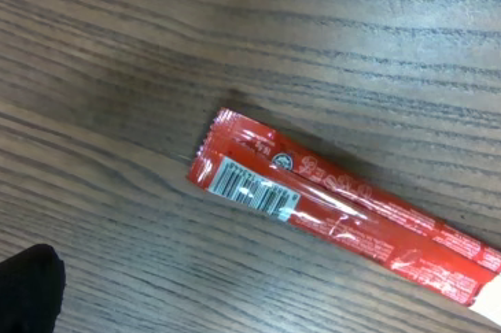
### If the hand keeps moving straight where it points, how far until the fingertips are level with the red stick packet at (234, 171)? Round it. Tell me briefly.
Still 7 cm.

### Test item: indicate whether the red stick packet at (234, 171) is located left or right of the gripper. Tell me briefly.
The red stick packet at (234, 171)? left.

